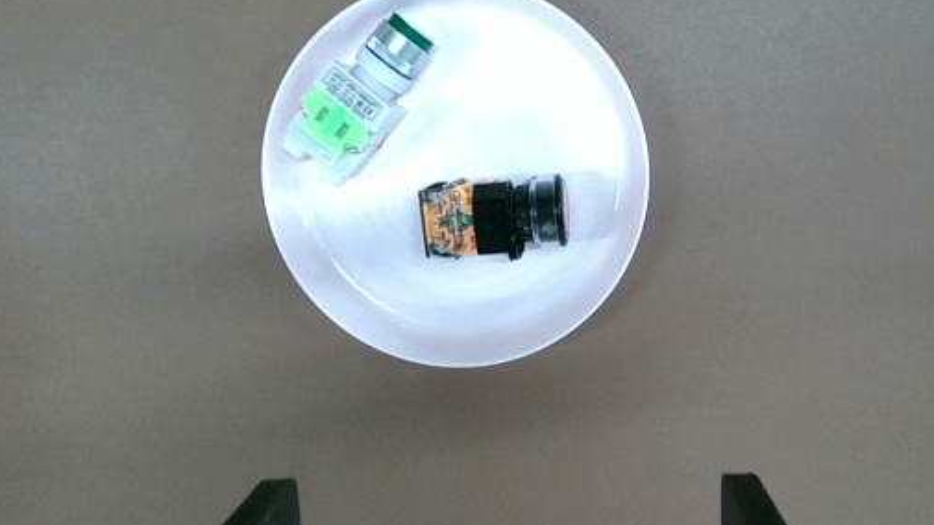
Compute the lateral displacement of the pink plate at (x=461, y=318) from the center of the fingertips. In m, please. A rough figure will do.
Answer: 0.04 m left
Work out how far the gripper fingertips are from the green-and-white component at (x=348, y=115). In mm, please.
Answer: 212 mm
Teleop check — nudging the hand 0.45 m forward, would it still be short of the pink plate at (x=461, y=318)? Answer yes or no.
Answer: no
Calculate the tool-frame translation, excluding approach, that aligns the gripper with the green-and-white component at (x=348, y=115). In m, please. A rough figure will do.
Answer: 0.08 m left, 0.09 m up
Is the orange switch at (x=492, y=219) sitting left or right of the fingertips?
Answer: left
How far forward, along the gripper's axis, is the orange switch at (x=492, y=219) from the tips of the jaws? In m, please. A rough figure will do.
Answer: 0.17 m
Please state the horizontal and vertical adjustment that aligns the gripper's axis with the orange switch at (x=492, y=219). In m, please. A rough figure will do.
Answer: 0.02 m left, 0.04 m up
